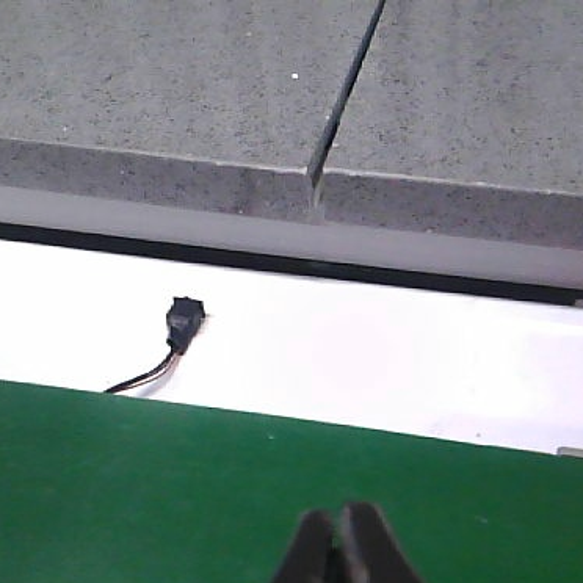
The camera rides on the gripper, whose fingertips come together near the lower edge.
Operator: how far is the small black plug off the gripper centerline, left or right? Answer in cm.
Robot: 10.2 to the left
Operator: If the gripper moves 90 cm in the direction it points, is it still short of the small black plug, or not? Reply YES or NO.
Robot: NO
